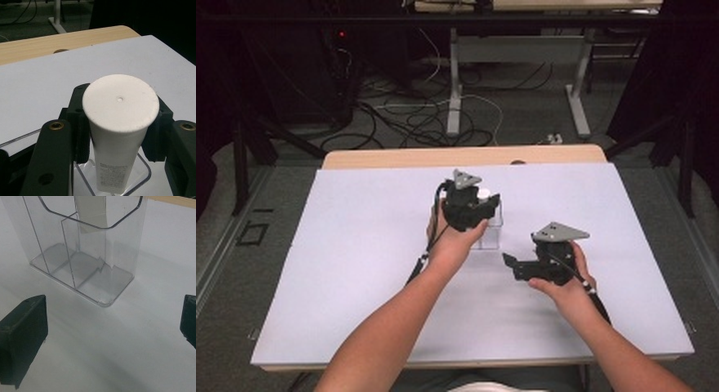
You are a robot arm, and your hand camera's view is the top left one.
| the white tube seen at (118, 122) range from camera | 76mm |
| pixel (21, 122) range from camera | 229mm |
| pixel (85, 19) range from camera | 1812mm |
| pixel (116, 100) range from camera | 84mm |
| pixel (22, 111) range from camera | 240mm |
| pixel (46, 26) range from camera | 1589mm |
